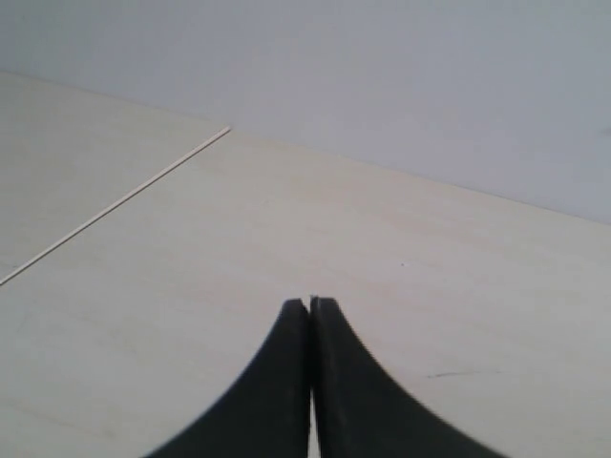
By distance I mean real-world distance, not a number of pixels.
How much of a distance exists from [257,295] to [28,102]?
556 millimetres

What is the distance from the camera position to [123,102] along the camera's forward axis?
0.786 metres

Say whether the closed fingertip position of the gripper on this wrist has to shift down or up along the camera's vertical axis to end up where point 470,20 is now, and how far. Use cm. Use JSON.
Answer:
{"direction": "up", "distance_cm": 24.4}

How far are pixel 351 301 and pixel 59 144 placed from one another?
45.0 centimetres

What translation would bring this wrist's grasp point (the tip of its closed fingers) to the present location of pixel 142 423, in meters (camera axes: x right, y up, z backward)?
(-0.106, -0.107, -0.187)

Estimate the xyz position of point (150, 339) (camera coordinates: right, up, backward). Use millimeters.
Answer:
(-119, -102, -366)

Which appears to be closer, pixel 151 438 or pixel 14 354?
pixel 151 438

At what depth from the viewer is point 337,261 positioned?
0.479m

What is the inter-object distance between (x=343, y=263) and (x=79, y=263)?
249 mm

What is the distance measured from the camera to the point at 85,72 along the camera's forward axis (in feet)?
2.551

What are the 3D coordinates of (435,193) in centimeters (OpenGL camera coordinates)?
(17.9, 2.0, -63.9)

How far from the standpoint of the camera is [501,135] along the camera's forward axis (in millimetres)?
595

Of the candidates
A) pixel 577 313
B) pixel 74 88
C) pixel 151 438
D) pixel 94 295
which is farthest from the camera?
pixel 74 88

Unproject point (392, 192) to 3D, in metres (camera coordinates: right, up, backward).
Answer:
(0.119, 0.021, -0.627)

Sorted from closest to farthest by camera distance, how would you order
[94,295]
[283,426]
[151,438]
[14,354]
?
[283,426] < [151,438] < [14,354] < [94,295]

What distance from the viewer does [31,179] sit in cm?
54.4

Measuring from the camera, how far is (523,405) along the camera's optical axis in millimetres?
355

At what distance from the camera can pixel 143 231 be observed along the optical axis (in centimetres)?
48.6

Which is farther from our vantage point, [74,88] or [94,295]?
[74,88]

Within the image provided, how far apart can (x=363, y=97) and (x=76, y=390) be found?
474 millimetres

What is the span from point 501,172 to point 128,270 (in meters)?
0.472

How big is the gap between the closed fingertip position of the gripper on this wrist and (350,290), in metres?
0.330

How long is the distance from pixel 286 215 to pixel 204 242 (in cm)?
10.8

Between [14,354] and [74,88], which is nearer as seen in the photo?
[14,354]

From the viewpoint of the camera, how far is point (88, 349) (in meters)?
0.351

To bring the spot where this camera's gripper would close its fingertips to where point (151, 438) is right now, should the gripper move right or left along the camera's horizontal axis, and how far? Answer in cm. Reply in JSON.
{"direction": "left", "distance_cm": 9.8}

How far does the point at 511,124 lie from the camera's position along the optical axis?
583 millimetres
